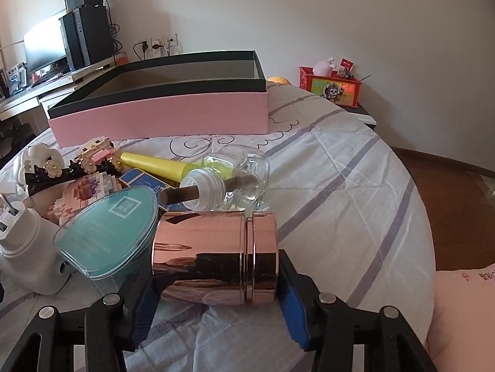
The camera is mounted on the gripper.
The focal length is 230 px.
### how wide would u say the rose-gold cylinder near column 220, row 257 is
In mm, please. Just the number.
52

